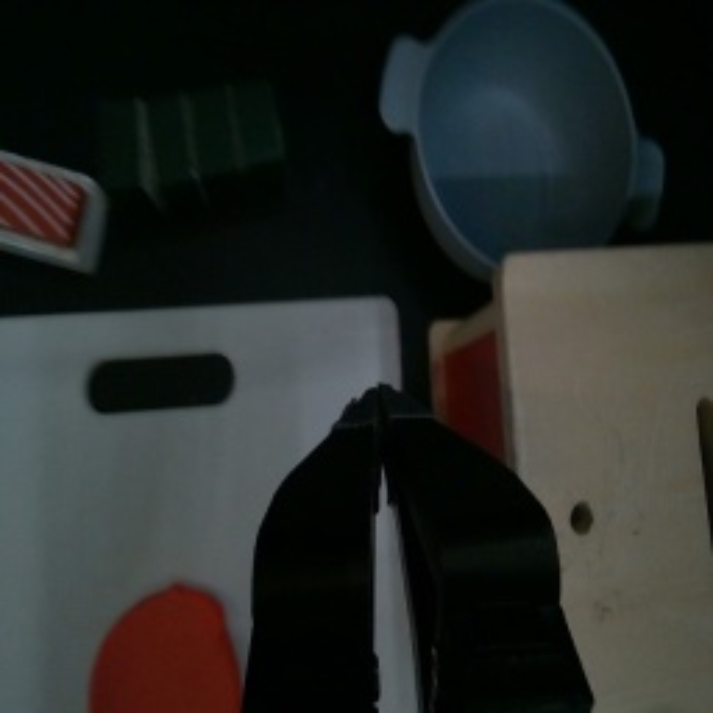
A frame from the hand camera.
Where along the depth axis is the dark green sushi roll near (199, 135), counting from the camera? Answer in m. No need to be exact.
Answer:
Roughly 0.27 metres.
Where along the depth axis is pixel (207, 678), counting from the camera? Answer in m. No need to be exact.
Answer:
Roughly 0.24 metres.
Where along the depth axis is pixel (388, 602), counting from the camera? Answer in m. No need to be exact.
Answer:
Roughly 0.26 metres.
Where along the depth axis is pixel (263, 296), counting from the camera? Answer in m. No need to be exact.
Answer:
Roughly 0.28 metres.
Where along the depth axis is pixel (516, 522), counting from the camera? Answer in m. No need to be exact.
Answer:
Roughly 0.07 metres.
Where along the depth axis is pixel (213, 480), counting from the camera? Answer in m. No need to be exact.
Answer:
Roughly 0.26 metres.
